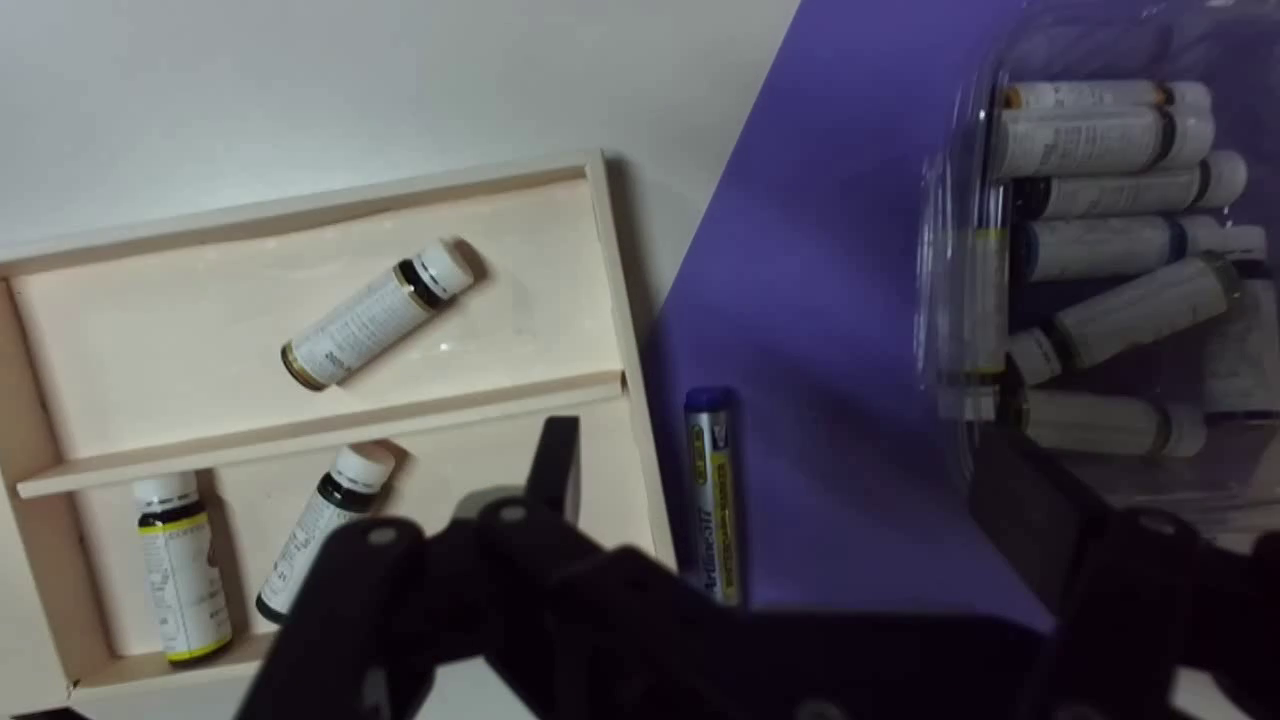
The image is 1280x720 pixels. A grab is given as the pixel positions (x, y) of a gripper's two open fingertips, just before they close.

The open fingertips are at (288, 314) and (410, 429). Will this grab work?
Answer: No

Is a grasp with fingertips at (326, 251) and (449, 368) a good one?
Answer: Yes

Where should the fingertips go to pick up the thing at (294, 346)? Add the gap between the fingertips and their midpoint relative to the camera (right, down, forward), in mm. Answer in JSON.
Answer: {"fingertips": [[351, 267], [420, 359]], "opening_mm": 46, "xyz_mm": [-105, -20, 298]}

